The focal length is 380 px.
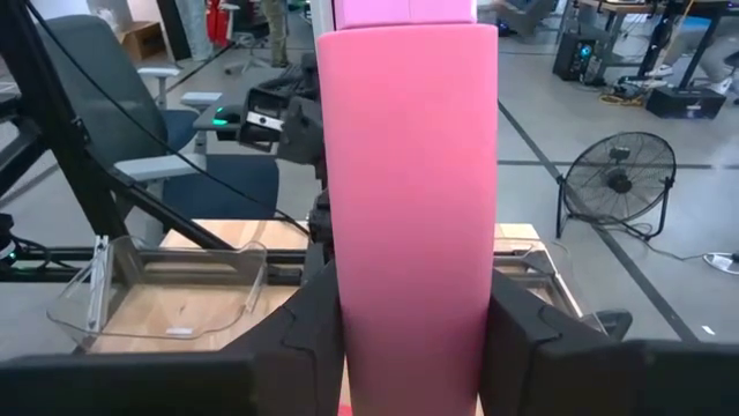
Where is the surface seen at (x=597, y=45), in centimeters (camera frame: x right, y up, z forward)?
(280.6, 199.4, 449.8)

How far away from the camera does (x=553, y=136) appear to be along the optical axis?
10.884ft

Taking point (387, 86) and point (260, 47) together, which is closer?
point (387, 86)

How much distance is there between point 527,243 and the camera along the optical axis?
2.409 ft

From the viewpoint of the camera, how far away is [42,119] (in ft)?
1.545

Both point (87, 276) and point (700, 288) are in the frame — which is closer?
point (87, 276)

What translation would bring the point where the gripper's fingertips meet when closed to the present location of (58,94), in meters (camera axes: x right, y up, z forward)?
(-0.397, 0.163, 0.355)

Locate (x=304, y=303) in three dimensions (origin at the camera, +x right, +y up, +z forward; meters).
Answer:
(-0.012, -0.019, 0.075)

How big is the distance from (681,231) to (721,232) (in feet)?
0.731

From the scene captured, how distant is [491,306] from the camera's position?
0.078 meters

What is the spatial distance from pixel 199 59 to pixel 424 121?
17.844ft

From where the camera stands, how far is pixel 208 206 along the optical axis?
1.199 m

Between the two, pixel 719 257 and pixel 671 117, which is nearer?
pixel 719 257

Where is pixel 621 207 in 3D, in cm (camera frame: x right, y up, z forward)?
(143.9, 1.4, 209.1)

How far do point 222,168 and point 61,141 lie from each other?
3.427 feet

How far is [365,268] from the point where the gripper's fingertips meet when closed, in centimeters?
3.9

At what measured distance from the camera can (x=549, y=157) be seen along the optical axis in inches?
117.19

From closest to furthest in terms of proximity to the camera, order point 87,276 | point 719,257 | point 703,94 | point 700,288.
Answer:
point 87,276 → point 700,288 → point 719,257 → point 703,94

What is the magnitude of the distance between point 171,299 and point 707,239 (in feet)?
8.988

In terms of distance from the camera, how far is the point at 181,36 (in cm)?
462.7

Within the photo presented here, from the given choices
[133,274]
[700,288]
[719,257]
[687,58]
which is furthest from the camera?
[687,58]

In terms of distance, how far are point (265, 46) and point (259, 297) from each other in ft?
16.065

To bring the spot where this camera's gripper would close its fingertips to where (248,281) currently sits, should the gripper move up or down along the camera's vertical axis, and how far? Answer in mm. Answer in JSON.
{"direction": "down", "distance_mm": 105}

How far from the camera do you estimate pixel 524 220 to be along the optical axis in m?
2.282

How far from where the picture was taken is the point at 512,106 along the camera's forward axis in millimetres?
3921

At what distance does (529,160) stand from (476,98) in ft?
10.362

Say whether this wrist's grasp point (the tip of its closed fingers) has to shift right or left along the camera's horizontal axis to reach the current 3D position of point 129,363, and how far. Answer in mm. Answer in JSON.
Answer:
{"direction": "left", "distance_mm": 33}
